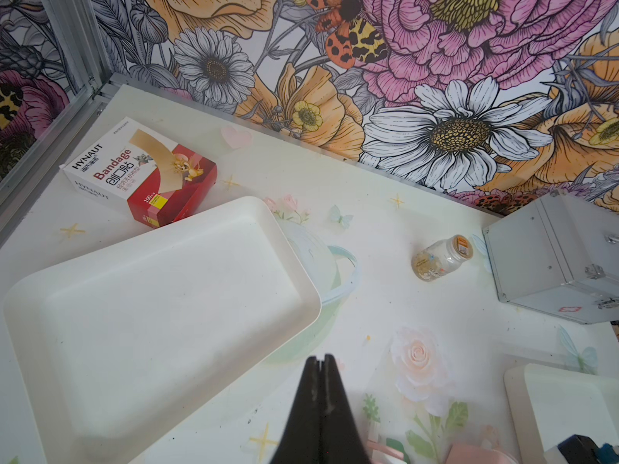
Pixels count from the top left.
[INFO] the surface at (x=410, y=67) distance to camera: 395 mm
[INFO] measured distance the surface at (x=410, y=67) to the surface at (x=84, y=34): 500 mm
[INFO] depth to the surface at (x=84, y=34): 404 mm
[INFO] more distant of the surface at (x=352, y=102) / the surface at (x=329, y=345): the surface at (x=352, y=102)
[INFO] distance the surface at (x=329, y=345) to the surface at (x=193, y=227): 238 mm
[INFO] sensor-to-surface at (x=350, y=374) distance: 356 mm
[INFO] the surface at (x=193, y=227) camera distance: 353 mm
